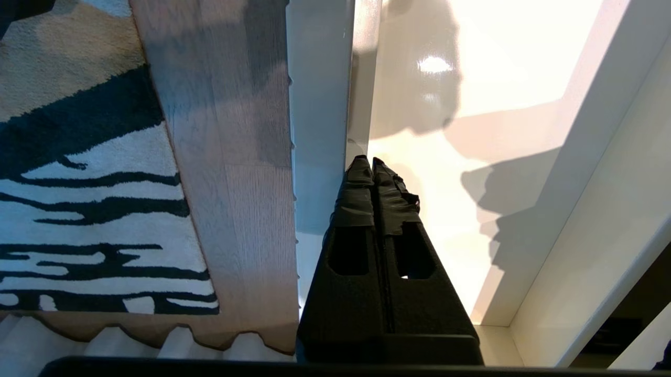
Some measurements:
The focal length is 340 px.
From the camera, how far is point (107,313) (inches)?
32.7

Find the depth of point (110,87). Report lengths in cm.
51.1

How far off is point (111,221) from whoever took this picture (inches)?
26.0

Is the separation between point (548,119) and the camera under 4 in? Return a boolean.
False

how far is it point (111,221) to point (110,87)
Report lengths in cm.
28.2

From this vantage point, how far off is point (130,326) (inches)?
33.9

